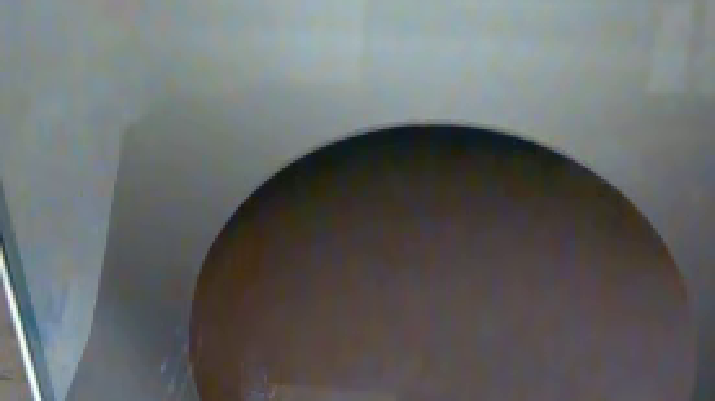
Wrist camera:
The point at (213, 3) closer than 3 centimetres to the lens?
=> No
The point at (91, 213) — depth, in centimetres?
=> 7.7
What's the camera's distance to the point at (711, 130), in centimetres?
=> 6.7
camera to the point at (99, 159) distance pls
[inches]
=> 2.9
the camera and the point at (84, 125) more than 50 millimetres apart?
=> Yes
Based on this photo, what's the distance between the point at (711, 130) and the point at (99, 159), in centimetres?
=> 5.1
